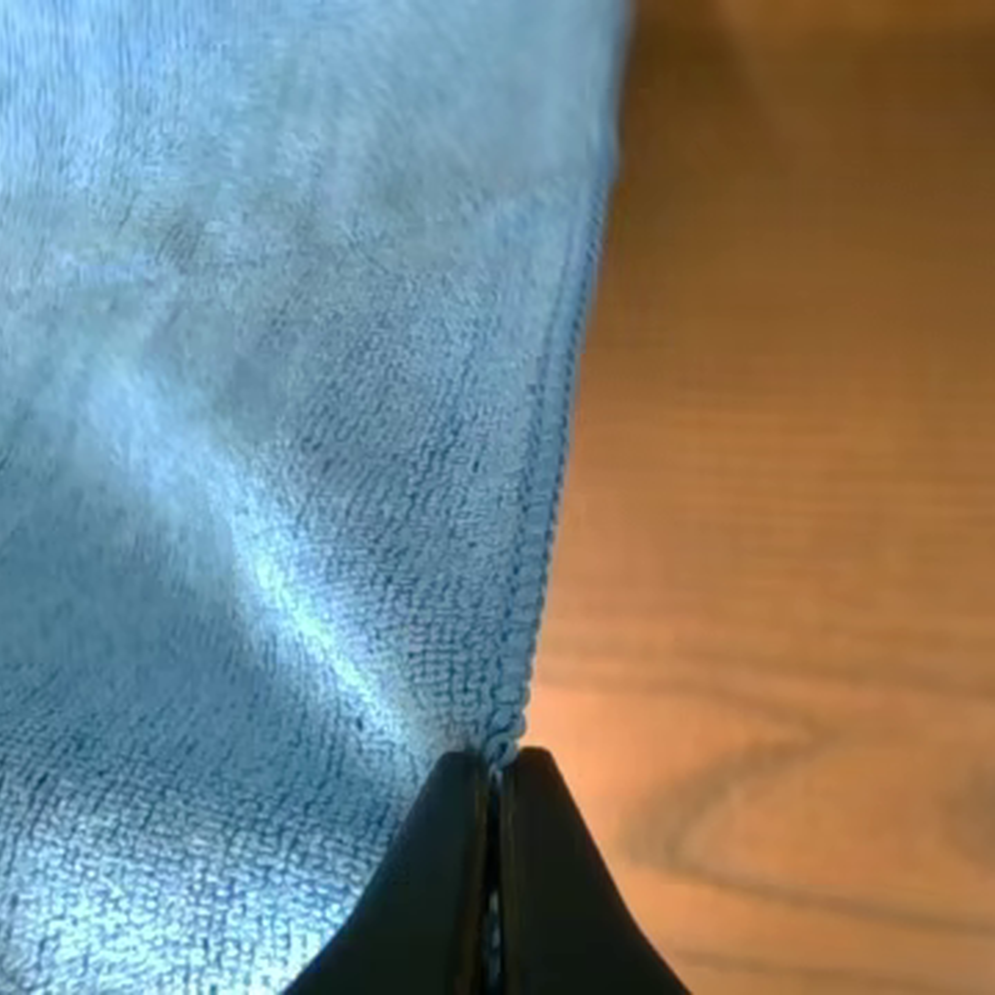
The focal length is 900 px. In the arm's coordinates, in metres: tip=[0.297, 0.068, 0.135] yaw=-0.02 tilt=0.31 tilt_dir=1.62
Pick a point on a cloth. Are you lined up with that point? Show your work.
Cloth: at (100, 277)
Going straight down, the gripper lands at: (504, 556)
Gap right in the picture ≈ -0.106 m
Gap up in the picture ≈ 0.073 m
Picture right, in the arm's axes = (cos(yaw), sin(yaw)) = (cos(-0.02), sin(-0.02)) = (1.000, -0.020)
Picture up, in the arm's axes = (-sin(yaw), cos(yaw)) = (0.020, 1.000)
Move = gap right × picture right + gap up × picture up = -0.106 × (1.000, -0.020) + 0.073 × (0.020, 1.000) = (-0.105, 0.075) m
Target = tip + move = (0.297, 0.068) + (-0.105, 0.075) = (0.192, 0.143) m
Distance to move = √((-0.105)² + 0.075²) = 0.129 m
Lined up (within 0.02 m)? 0.129 ≥ 0.02, so no
